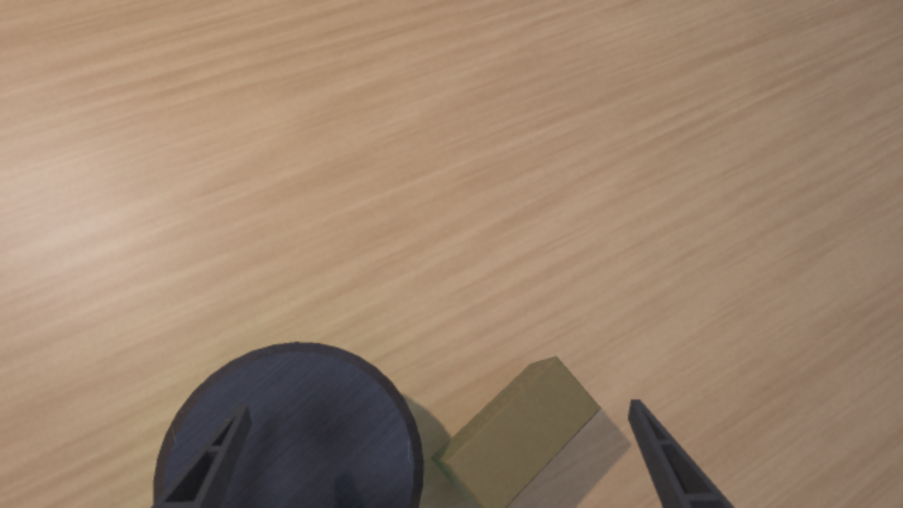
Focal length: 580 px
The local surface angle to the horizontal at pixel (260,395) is 0 deg.
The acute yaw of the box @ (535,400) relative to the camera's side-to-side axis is 41 deg.
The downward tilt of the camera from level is 70 deg.
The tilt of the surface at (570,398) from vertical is 90 deg.
